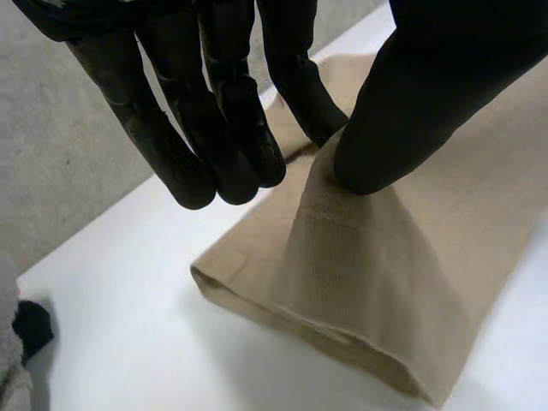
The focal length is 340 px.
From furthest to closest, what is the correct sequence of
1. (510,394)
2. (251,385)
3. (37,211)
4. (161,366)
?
(37,211) > (161,366) > (251,385) > (510,394)

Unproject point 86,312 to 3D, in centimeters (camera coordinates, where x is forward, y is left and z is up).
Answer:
(33.9, 19.2, -10.6)

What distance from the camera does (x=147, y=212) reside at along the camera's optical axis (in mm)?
487

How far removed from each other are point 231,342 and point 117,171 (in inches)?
18.63

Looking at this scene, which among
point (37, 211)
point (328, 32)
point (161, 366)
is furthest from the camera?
point (328, 32)

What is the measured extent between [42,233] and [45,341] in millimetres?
294

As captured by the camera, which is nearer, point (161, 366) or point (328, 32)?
point (161, 366)

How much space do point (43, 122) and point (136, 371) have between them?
45.6 centimetres

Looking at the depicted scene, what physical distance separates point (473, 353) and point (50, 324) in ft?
1.26

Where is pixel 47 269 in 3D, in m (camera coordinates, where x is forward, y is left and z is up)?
(0.492, 0.336, -0.090)

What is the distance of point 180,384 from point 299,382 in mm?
86

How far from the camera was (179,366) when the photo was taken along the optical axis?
232mm

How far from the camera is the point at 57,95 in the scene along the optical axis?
0.52m

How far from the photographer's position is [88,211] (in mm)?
584

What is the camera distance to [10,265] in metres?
0.33

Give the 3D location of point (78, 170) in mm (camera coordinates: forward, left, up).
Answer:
(562, 331, 63)

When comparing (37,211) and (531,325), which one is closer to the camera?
(531,325)

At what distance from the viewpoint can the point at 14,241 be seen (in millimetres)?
536

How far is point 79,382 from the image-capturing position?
26.4 centimetres

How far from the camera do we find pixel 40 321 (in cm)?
34.8

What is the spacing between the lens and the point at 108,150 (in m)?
0.58

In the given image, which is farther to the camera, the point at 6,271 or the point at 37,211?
the point at 37,211

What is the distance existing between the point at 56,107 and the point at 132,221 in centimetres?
22.9
